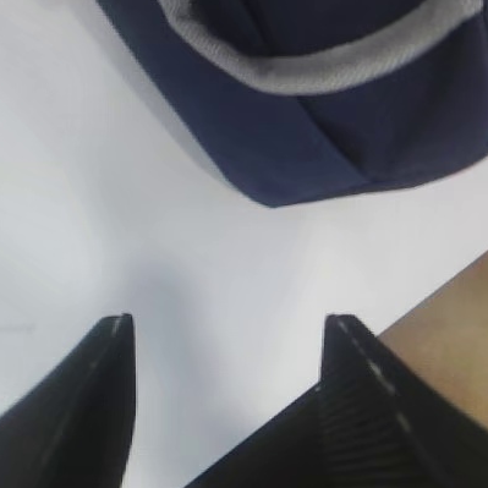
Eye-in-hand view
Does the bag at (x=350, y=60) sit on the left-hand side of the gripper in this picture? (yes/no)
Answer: no
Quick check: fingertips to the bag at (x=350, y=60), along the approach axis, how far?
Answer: I'd say 12.2 cm.
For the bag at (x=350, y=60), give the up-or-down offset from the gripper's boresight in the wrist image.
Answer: About 4.5 cm up.
